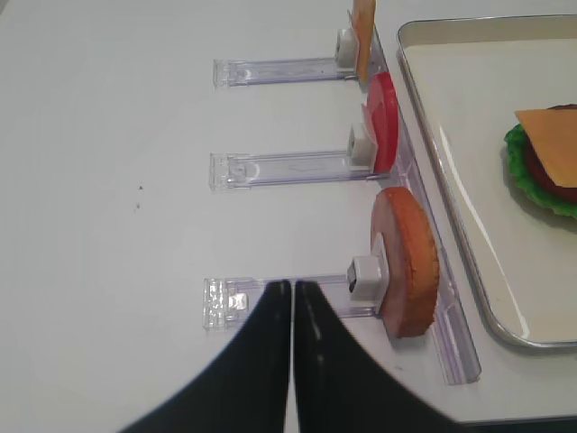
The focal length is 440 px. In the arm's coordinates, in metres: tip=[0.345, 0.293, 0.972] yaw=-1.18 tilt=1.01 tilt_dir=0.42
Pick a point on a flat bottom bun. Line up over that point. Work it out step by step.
Flat bottom bun: pixel (407, 262)
Spot straight below the gripper: (306, 430)
Offset right in the image ≈ 0.063 m
Offset up in the image ≈ 0.070 m
Image right, in the arm's axes = (cos(yaw), sin(yaw)) = (cos(-1.18), sin(-1.18)) = (0.381, -0.925)
Image up, in the arm's axes = (-sin(yaw), cos(yaw)) = (0.925, 0.381)
Move = offset right · image right + offset up · image up = 0.063 · (0.381, -0.925) + 0.070 · (0.925, 0.381) = (0.089, -0.032) m
New position = tip + move = (0.345, 0.293) + (0.089, -0.032) = (0.434, 0.261) m
Length of the move = √(0.089² + (-0.032)²) = 0.095 m
Lined up before the move (within 0.02 m)? 0.095 ≥ 0.02, so no
